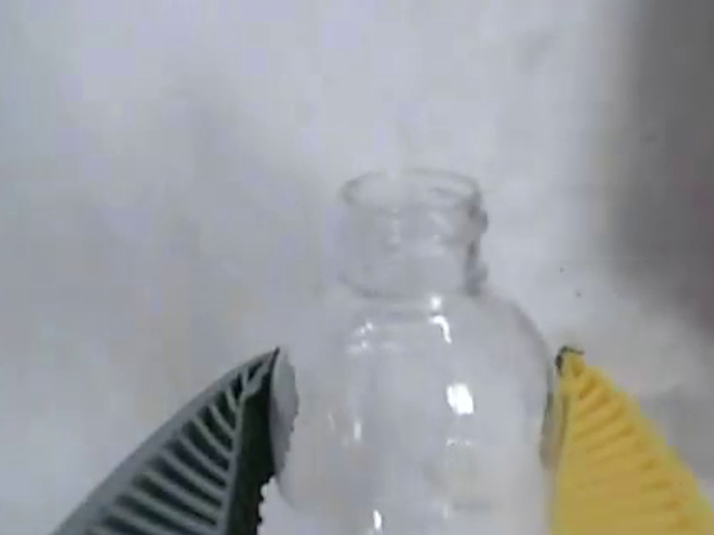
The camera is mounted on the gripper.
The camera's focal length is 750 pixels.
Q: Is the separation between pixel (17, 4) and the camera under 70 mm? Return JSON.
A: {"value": false}
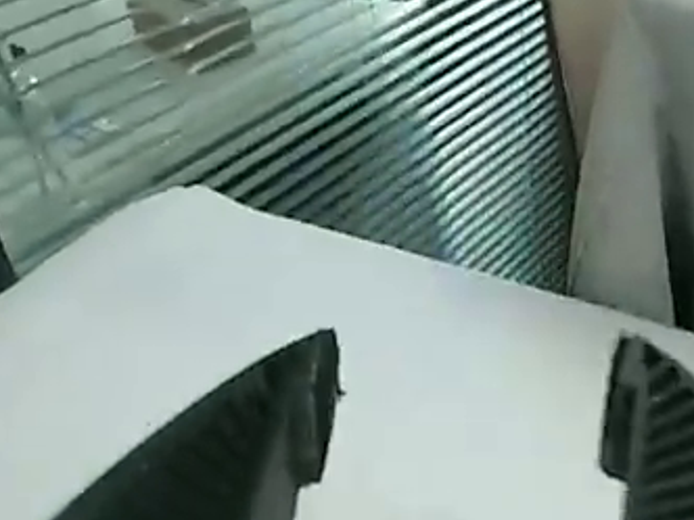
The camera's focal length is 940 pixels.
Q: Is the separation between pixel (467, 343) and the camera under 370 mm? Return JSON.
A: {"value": false}
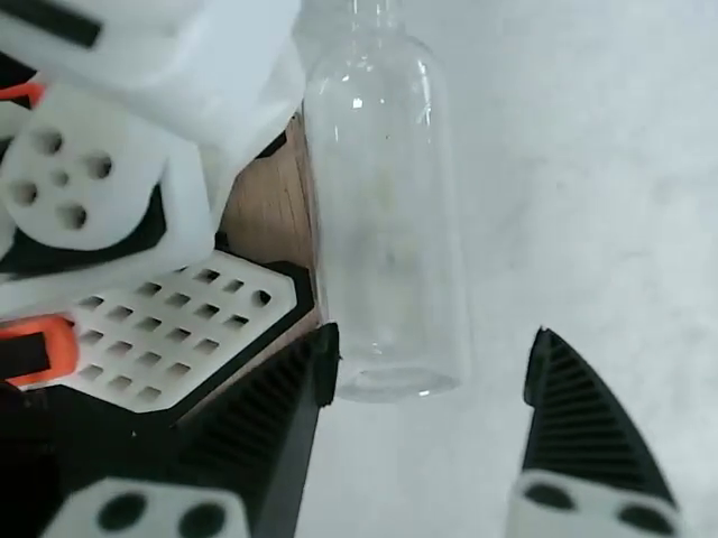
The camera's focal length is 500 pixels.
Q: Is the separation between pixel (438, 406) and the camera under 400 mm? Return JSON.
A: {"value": true}
